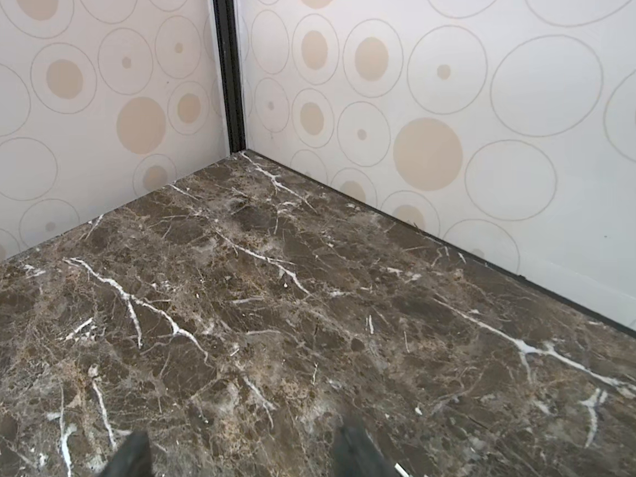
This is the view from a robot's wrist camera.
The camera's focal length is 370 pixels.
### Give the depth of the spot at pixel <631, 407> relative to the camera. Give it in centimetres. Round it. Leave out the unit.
42

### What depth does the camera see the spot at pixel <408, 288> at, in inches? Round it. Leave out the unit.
20

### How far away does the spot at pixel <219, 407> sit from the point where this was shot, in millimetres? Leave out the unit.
372

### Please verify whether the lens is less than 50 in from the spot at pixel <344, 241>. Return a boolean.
True

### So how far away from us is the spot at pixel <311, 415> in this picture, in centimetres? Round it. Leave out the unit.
38

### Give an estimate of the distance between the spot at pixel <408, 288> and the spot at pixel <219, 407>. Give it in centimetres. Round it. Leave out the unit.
28

